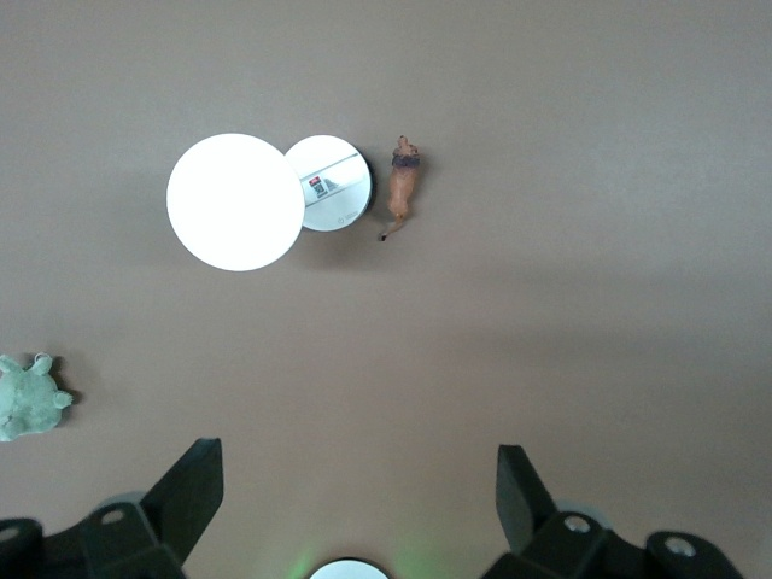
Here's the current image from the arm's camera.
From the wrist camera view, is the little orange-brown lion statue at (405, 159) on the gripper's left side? No
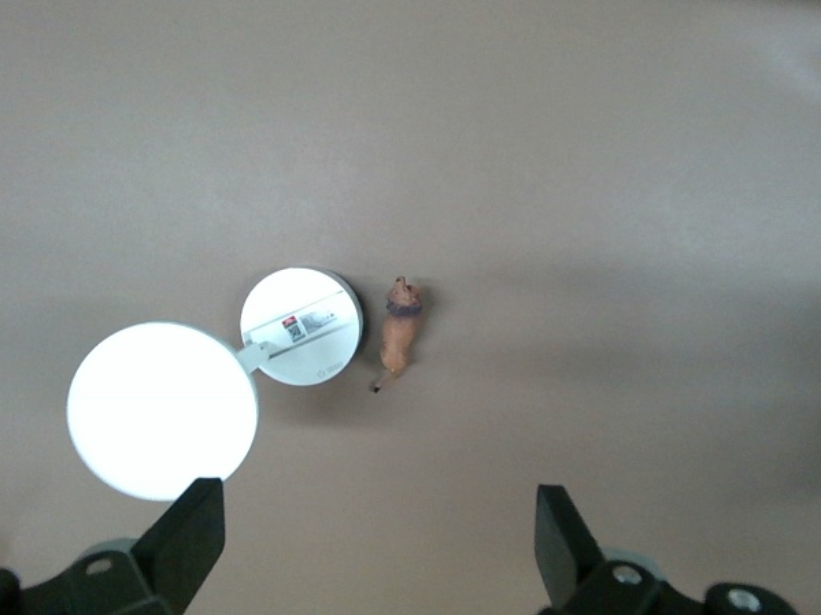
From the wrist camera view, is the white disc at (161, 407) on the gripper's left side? Yes
